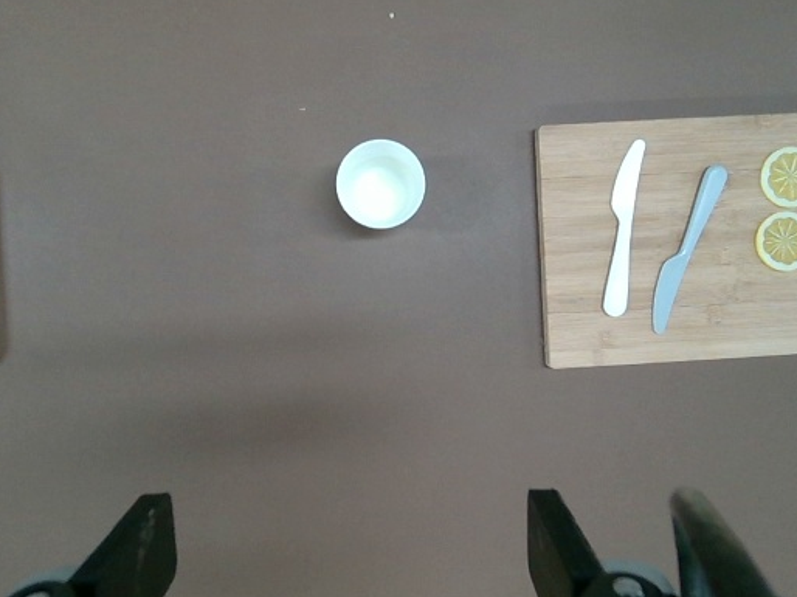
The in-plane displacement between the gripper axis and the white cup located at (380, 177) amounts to 0.6 centimeters to the right and 11.0 centimeters up.
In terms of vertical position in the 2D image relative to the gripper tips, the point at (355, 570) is further down.
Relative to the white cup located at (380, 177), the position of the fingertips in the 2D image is lower.
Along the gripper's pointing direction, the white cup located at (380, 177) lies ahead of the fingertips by 42.4 centimeters.
